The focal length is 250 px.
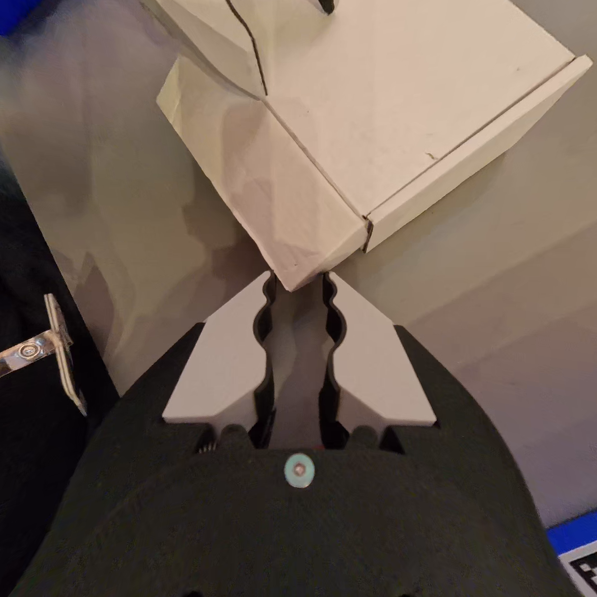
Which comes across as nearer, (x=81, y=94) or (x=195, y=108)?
(x=195, y=108)

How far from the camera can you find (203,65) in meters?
0.140

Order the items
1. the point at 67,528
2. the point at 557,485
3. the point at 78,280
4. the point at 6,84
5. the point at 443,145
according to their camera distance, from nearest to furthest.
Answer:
1. the point at 67,528
2. the point at 443,145
3. the point at 557,485
4. the point at 78,280
5. the point at 6,84

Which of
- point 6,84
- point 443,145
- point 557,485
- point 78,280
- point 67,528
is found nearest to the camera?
point 67,528

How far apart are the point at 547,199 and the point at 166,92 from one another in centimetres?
23.5

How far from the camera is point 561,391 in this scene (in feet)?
0.445

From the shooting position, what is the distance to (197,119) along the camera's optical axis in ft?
0.479

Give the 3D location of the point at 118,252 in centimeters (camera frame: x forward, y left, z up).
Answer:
(20.6, 14.8, 3.7)

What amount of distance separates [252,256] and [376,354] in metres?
0.125

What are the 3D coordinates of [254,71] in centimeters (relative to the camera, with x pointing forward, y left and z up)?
(11.0, 1.9, 10.0)

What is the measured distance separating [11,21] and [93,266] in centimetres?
27.1

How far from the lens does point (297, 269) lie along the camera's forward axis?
129 mm

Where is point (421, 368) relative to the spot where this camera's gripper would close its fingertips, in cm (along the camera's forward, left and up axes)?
(-7.6, -3.7, -3.6)

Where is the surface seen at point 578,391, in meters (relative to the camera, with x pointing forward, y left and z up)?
(0.134, -0.149, -0.050)

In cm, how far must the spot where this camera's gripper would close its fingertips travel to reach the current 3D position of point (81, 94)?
27.1

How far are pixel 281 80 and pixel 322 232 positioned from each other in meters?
0.080

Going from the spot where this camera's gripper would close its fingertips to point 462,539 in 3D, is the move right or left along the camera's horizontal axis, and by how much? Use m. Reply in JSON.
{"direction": "right", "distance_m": 0.026}

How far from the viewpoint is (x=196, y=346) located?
8.4 cm

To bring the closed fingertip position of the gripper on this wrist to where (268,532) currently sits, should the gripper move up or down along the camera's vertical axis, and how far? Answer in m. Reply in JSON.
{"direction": "down", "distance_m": 0.054}

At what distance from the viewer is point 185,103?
14.9 cm

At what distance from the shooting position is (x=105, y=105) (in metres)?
0.220

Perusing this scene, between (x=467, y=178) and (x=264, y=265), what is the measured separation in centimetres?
13.4

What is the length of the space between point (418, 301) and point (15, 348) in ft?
0.773

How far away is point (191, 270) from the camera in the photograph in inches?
7.50

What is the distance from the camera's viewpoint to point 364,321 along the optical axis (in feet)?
0.314

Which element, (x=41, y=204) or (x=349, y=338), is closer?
(x=349, y=338)

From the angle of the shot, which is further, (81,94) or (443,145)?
(81,94)
